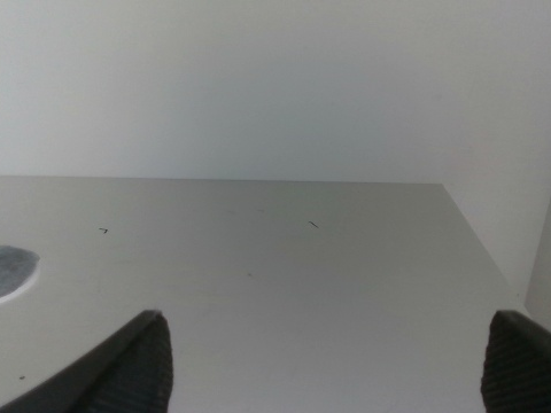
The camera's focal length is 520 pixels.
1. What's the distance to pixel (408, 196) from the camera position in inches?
I'd say 24.6 inches.
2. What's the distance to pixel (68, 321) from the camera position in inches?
I'd say 16.0 inches.
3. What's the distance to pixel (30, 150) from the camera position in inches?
I'd say 26.1 inches.
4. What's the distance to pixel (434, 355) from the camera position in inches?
I'd say 14.7 inches.
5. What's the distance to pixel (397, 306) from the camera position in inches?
I'd say 16.8 inches.
